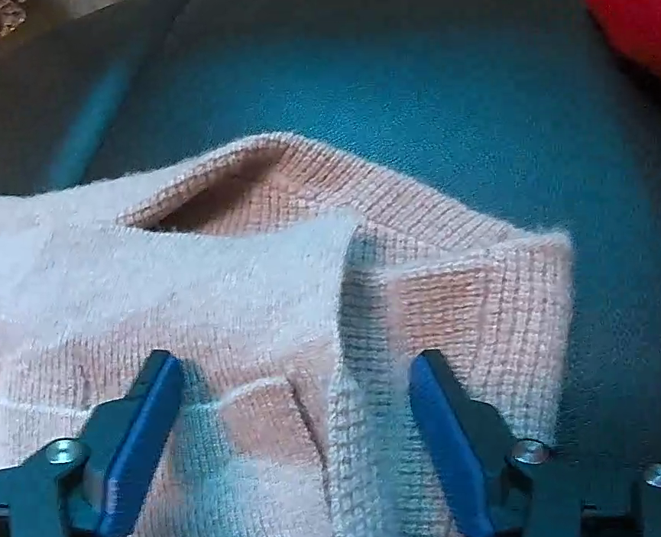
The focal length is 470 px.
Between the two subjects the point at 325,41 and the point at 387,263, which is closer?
the point at 387,263

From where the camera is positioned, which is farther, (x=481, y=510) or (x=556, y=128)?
(x=556, y=128)

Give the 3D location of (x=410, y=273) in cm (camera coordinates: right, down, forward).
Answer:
(2.3, 0.2, 13.4)

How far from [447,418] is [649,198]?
11.2 centimetres

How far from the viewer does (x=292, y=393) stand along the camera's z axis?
123 mm

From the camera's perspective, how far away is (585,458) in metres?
0.114

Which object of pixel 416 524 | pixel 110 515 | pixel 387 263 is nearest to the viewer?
pixel 110 515

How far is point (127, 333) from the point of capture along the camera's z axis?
0.458ft

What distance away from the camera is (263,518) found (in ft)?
0.377

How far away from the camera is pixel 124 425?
84 millimetres

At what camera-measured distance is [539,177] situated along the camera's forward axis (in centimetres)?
15.4

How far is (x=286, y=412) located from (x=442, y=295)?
0.175 feet

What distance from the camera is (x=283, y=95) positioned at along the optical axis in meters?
0.212

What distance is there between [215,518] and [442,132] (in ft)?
0.512

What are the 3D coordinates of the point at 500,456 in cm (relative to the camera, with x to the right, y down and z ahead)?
(3.2, 3.5, 7.8)

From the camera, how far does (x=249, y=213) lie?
16.6cm

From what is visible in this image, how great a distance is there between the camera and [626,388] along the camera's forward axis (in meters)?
0.117

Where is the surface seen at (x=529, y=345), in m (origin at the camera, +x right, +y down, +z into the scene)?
(0.053, 0.021, 0.115)

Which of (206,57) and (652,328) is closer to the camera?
(652,328)

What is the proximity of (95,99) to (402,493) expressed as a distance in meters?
0.293

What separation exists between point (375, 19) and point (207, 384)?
0.641ft

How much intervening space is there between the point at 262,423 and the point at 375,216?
7.3 cm

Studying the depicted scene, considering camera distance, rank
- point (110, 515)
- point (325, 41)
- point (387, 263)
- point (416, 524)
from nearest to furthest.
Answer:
1. point (110, 515)
2. point (416, 524)
3. point (387, 263)
4. point (325, 41)
